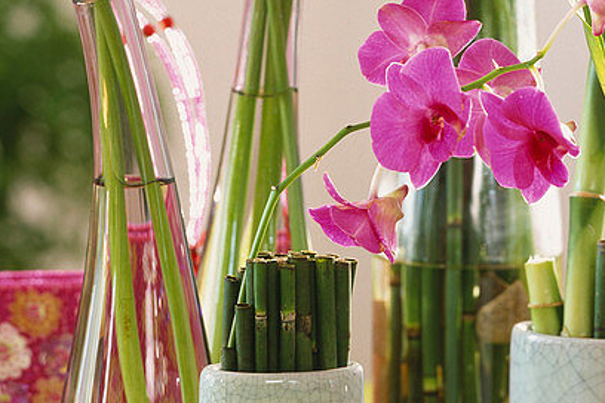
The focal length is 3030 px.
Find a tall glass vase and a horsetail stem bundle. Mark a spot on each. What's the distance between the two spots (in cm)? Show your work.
Tall glass vase: at (454, 264), depth ~ 126.5 cm
Horsetail stem bundle: at (288, 314), depth ~ 110.9 cm
Gap across the image ~ 6.6 cm
Depth gap = 126.5 - 110.9 = 15.6 cm
Total distance = sqrt(gap across the image**2 + depth gap**2) = sqrt(6.6**2 + 15.6**2) = 16.9 cm
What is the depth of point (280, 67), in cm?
123.5
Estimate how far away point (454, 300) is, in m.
1.263
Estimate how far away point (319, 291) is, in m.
1.112
